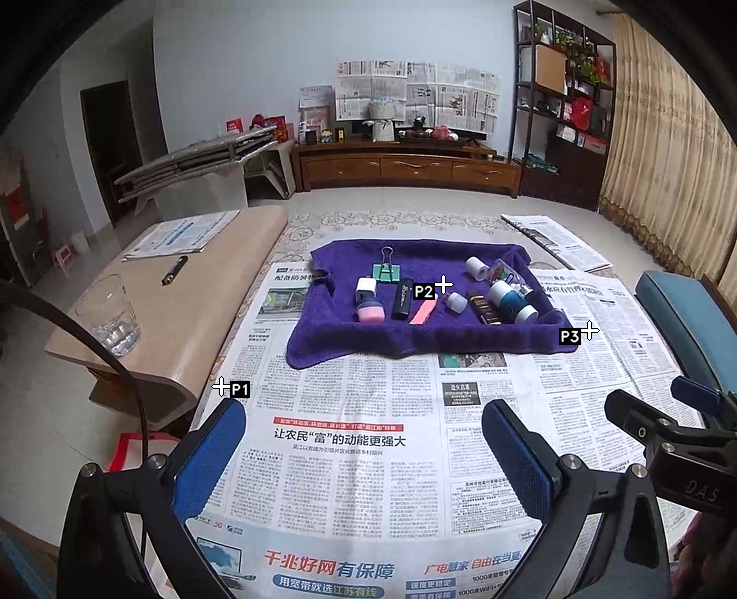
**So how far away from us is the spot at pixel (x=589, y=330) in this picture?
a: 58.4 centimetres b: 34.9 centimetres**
b: 34.9 centimetres

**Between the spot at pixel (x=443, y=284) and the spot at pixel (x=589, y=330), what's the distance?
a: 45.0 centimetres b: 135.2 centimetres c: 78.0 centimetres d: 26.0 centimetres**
d: 26.0 centimetres

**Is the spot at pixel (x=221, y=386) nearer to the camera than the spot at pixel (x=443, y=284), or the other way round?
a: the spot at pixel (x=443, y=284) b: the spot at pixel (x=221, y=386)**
b: the spot at pixel (x=221, y=386)

